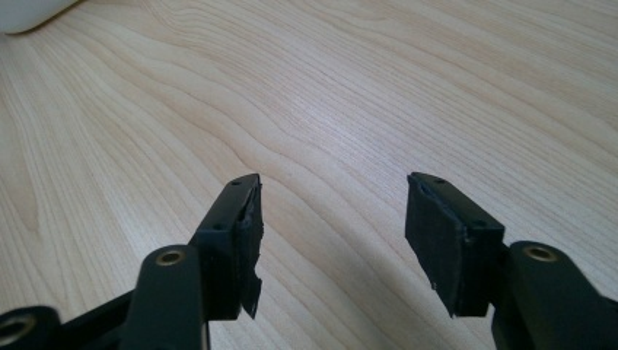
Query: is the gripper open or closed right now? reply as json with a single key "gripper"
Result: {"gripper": "open"}
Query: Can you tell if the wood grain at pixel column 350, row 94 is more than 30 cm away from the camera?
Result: No.
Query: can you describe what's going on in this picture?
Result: two black gripper fingers reach in from the bottom of the view over a light wood-grain surface, with nothing between them. a bit of a smooth, pale object pokes in at the top left corner, and the rest of the surface is bare.
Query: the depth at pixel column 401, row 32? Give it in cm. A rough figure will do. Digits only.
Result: 19
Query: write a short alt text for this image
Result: a black robot gripper above a mostly empty, light wood-grain surface.
